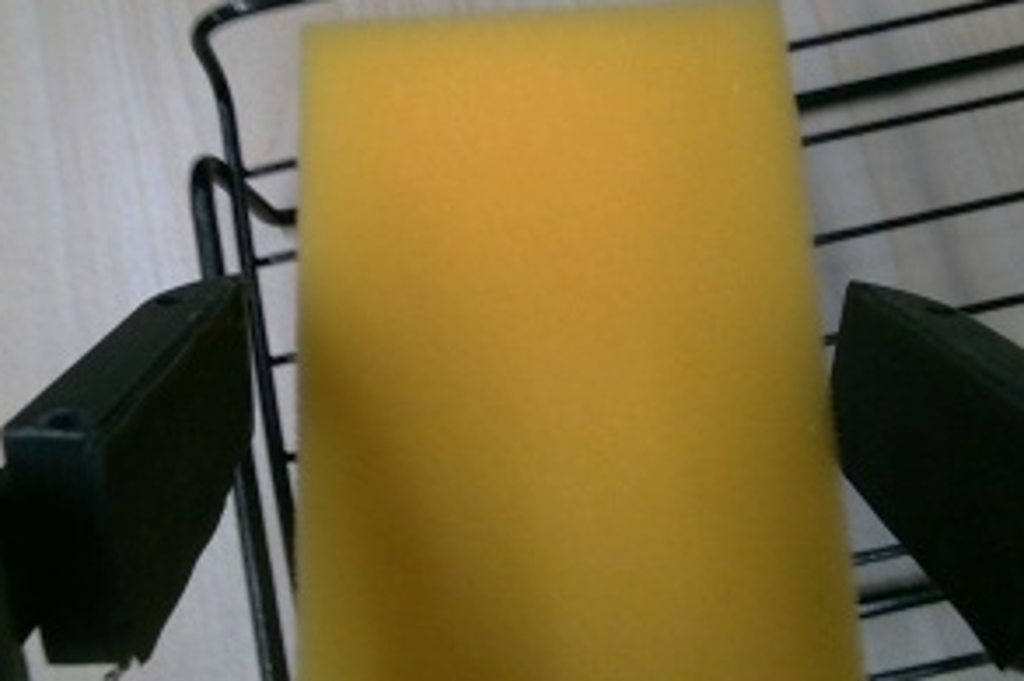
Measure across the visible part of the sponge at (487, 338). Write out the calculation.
True span ≈ 6.2 cm
Opposite edges: (302, 338), (819, 338)
Span in the image = 819 - 302 = 517 px
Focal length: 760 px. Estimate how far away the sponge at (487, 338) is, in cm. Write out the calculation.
Depth = focal length × true span / span in the image = 760 × 6.2 / 517 = 9.1 cm
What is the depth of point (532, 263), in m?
0.101
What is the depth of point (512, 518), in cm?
9.9
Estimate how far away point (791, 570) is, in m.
0.093
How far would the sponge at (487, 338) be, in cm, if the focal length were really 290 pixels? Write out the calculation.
Depth = focal length × true span / span in the image = 290 × 6.2 / 517 = 3.5 cm
